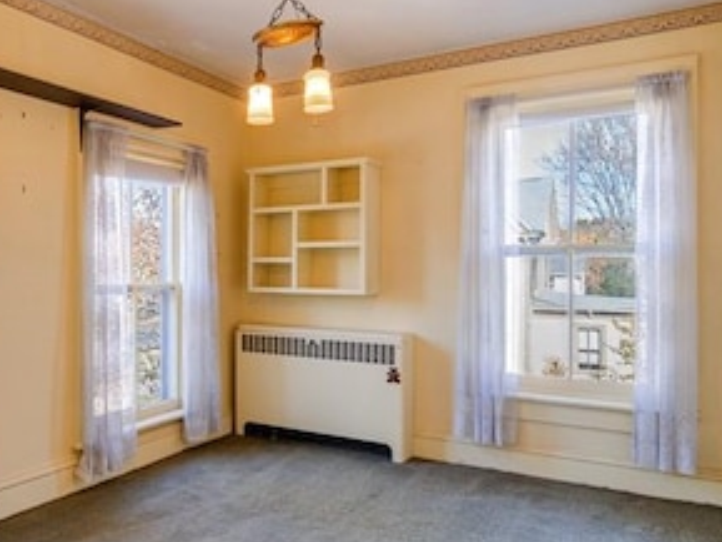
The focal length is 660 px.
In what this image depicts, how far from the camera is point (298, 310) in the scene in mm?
4972

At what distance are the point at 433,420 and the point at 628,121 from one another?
7.18 feet

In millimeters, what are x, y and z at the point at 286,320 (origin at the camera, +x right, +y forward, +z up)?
(-607, 5002, -378)

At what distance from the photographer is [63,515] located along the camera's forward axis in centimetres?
312

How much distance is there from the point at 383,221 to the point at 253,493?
206 cm

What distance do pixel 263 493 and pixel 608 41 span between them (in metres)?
3.26

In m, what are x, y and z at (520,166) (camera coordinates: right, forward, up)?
(0.95, 4.43, 0.66)

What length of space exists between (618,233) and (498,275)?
2.31 feet

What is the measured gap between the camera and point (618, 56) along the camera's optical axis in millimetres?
4138

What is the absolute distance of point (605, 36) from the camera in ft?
13.6

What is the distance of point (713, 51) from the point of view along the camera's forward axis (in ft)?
13.0

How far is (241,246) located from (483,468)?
2307 millimetres

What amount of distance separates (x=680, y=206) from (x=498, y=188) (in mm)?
951

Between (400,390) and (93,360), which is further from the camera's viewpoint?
(400,390)

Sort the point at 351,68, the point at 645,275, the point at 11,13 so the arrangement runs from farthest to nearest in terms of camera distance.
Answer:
the point at 351,68, the point at 645,275, the point at 11,13

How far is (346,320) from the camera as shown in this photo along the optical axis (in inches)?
190

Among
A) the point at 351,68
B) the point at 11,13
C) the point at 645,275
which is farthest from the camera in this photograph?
the point at 351,68

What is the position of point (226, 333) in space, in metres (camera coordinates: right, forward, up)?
(-1.06, 4.93, -0.47)

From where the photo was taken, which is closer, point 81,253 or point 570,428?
point 81,253

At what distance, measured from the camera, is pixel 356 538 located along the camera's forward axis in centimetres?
316

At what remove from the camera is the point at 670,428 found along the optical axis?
3897mm

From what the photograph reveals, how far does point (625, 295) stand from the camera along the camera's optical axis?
4217mm

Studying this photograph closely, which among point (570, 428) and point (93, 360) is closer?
point (93, 360)
